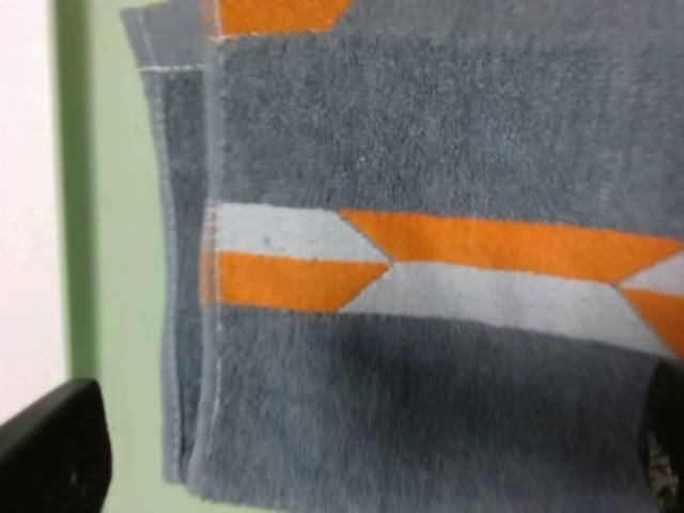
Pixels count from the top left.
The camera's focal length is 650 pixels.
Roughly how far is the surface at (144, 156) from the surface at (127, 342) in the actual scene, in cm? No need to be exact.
~8cm

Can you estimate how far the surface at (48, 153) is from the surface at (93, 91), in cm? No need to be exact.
~3cm

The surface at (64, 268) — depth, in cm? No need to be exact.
~26cm

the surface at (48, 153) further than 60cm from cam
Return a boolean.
False

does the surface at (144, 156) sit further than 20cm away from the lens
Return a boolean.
True

